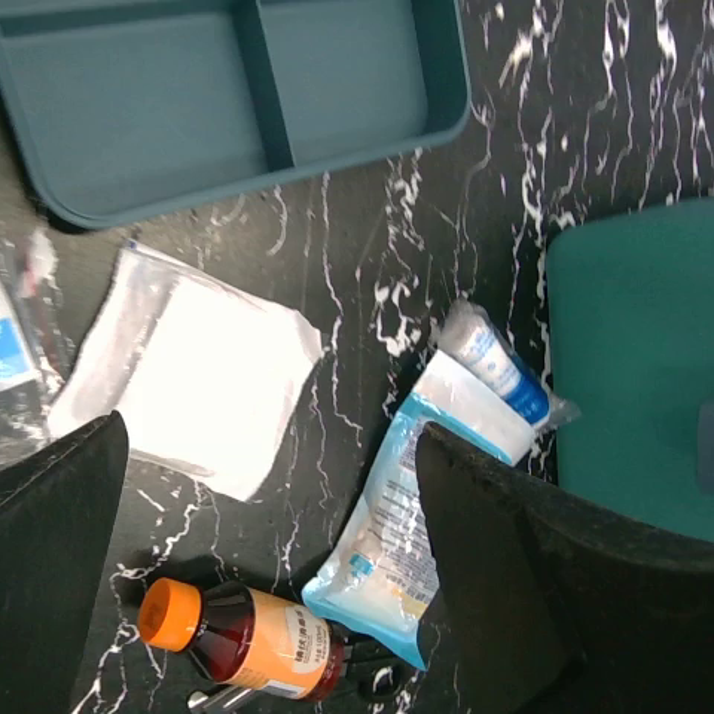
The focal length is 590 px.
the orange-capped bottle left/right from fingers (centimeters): 1.0 left
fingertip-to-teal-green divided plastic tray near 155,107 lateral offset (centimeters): 5.0 left
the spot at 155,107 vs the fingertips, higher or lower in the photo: higher
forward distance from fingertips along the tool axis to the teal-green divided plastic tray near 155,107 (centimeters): 15.9
